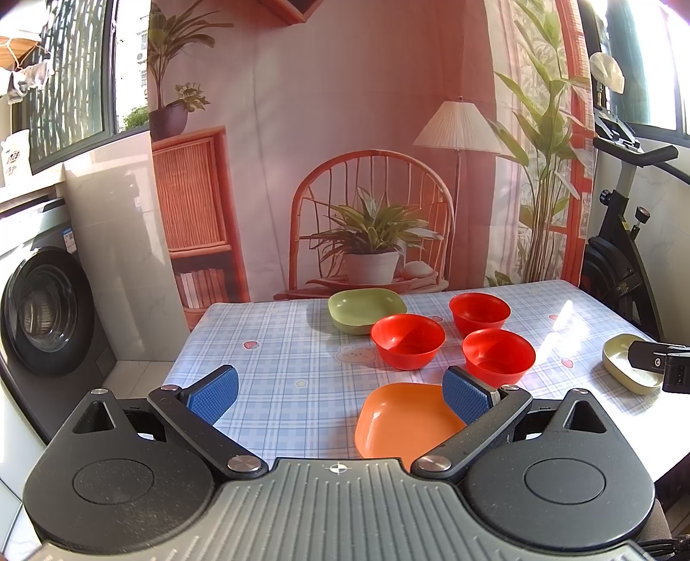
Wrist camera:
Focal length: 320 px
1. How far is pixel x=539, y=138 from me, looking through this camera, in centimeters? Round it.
67 centimeters
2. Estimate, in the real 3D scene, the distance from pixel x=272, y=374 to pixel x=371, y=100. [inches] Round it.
24 inches
